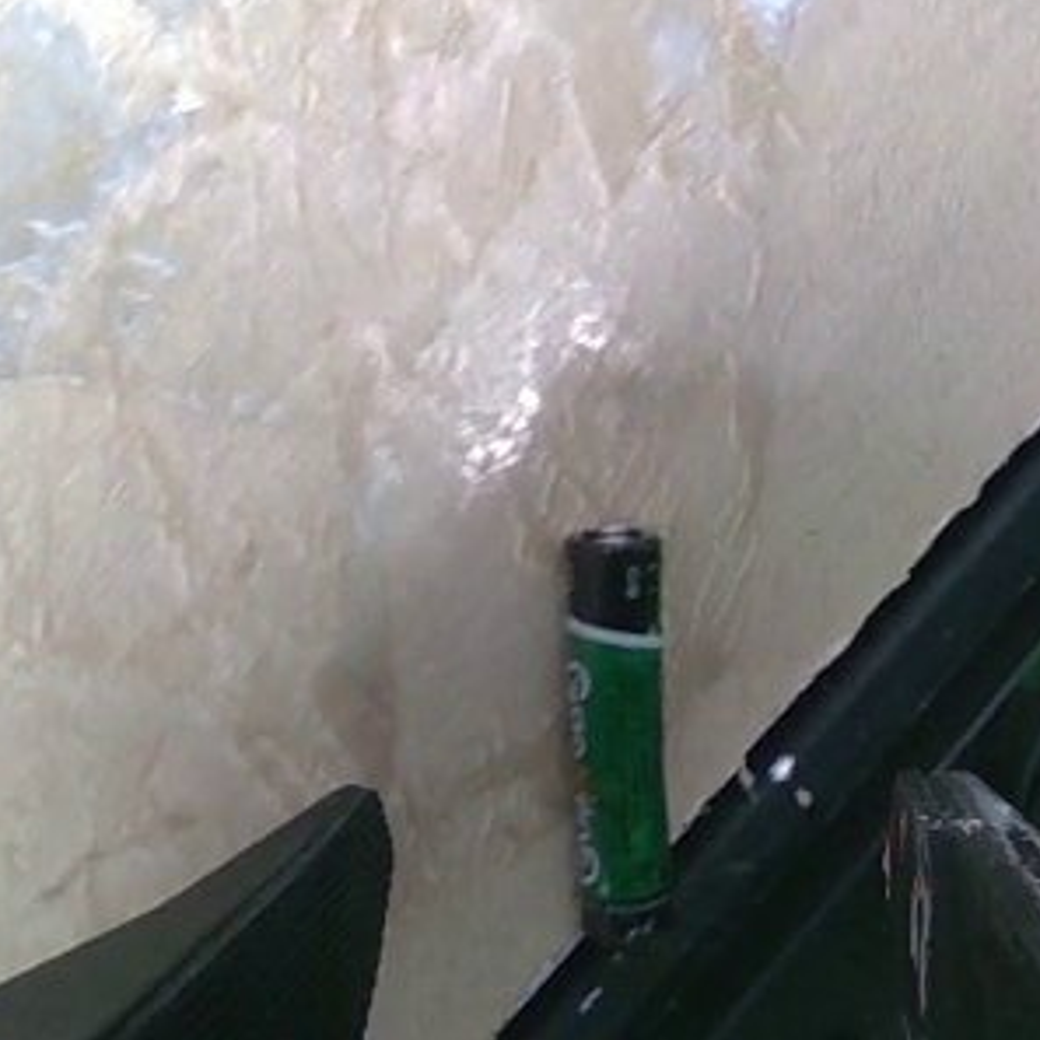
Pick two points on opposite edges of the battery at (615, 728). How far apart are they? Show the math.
Real size ≈ 4.3 cm
Endpoints: (609, 526), (623, 936)
Size in the image = √((623 − 609)² + (936 − 526)²) = 410 px
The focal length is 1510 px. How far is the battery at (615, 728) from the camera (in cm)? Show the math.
Distance = focal length × real size / size in the image = 1510 × 4.3 / 410 = 15.8 cm
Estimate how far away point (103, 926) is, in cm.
14.1
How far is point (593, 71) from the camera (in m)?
0.15
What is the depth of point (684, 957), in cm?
16.7
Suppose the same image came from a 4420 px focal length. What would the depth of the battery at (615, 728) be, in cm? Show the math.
Distance = focal length × real size / size in the image = 4420 × 4.3 / 410 = 46.4 cm
